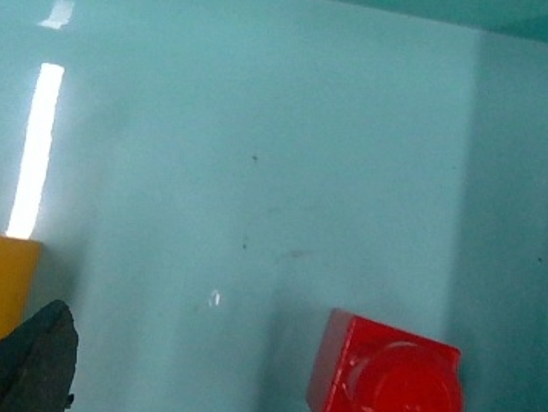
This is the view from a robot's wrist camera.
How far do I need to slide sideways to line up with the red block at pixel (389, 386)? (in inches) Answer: right: 0.7 inches
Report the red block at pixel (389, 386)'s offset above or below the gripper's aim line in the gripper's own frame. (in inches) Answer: down: 1.6 inches
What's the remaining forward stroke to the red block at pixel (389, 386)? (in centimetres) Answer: 2.5 centimetres
